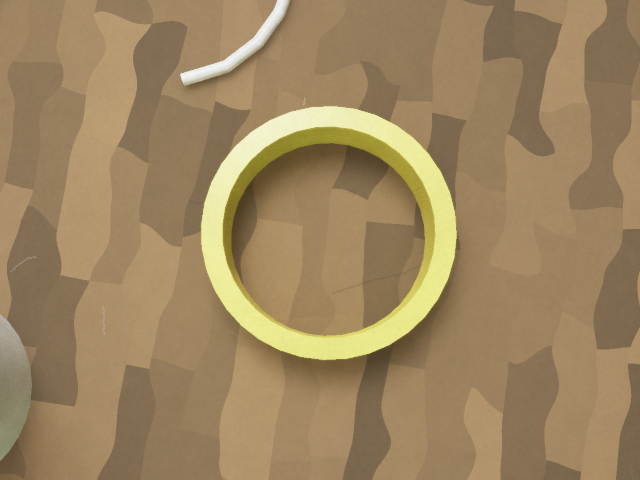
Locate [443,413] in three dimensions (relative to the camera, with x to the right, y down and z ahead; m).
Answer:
(0.047, 0.066, 0.255)

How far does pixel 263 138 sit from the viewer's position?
9.54 inches

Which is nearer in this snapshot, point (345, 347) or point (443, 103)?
point (345, 347)

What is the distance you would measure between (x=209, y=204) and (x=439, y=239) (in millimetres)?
83

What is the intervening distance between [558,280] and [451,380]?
57mm

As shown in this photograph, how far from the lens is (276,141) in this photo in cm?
24.4

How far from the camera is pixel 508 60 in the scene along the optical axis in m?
0.270

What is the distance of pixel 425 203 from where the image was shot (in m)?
0.250

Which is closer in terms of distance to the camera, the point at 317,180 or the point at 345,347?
the point at 345,347

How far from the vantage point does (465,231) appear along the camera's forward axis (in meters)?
0.263

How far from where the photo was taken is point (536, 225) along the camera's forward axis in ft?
0.862

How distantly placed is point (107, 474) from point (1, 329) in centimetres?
6.7

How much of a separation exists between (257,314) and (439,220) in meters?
0.073

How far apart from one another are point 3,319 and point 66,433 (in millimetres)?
50

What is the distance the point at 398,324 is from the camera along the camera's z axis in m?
0.235

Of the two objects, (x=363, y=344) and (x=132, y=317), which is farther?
(x=132, y=317)

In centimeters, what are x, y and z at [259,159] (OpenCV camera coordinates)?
(-2.3, -3.0, 25.0)

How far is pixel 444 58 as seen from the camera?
0.270m

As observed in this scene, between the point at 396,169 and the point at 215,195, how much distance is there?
0.237ft

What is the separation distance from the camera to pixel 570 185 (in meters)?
0.265

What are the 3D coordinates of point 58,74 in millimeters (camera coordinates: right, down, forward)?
(-105, -67, 270)
